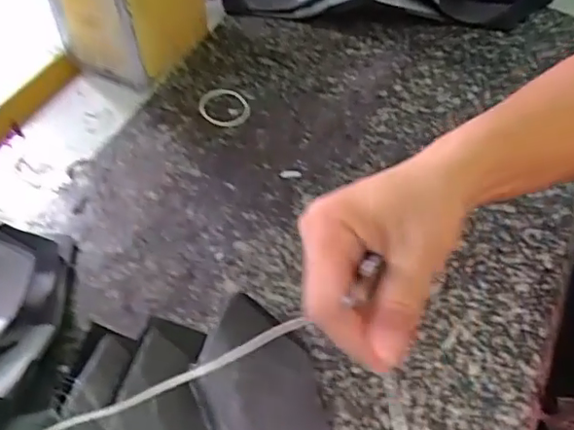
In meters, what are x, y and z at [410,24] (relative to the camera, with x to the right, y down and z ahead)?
(0.121, -0.187, 0.561)

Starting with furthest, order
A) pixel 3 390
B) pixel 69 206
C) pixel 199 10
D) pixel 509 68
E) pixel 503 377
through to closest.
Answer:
pixel 199 10 > pixel 509 68 > pixel 69 206 > pixel 503 377 > pixel 3 390

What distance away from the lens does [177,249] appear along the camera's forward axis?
0.426 meters

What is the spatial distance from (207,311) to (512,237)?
222mm

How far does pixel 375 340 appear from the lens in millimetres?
236

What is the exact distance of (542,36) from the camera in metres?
0.539

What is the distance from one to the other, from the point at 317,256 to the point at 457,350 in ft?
0.536

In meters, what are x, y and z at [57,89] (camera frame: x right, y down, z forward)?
(-0.240, -0.132, 0.598)

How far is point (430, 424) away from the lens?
331mm

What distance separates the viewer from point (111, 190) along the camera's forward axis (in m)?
0.468

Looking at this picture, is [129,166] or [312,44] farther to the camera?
[312,44]

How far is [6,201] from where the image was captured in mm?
497

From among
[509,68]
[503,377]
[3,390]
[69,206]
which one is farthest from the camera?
[509,68]

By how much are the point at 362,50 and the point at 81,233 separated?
12.36 inches

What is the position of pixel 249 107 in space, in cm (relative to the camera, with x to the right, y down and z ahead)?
(-3.4, -9.7, 51.7)

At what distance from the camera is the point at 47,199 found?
0.495 meters

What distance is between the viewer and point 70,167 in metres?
0.521

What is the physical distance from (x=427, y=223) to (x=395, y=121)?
0.850ft

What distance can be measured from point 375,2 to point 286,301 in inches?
12.83

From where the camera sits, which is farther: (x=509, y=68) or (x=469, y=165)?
(x=509, y=68)

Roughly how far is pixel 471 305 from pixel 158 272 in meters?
0.219

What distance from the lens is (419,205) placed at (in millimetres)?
252

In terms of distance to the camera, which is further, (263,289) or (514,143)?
(263,289)
